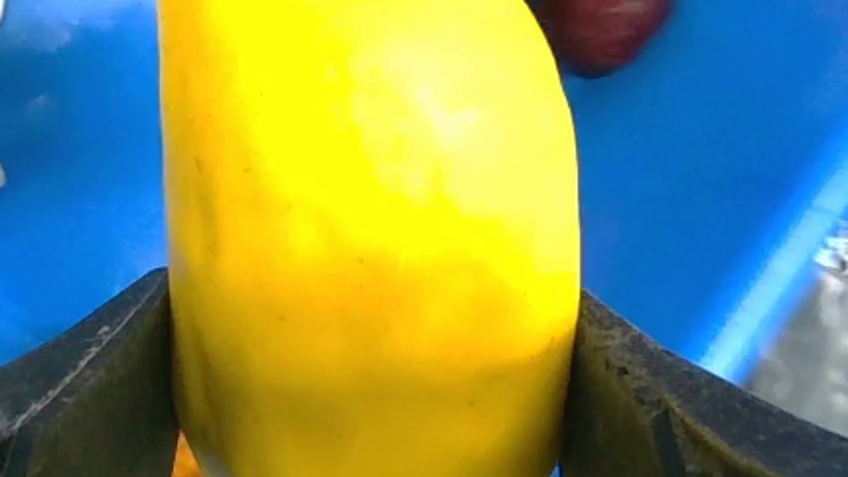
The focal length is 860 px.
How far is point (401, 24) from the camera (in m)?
0.099
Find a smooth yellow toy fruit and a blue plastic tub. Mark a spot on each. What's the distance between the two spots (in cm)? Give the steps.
Smooth yellow toy fruit: at (367, 140), depth ~ 9.7 cm
Blue plastic tub: at (821, 81), depth ~ 22.7 cm
Difference across the image ~ 12.2 cm
Depth difference = 22.7 - 9.7 = 13.0 cm
Total distance = sqrt(difference across the image**2 + depth difference**2) = sqrt(12.2**2 + 13.0**2) = 17.8 cm
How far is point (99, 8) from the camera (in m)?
0.265
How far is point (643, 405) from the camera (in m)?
0.089
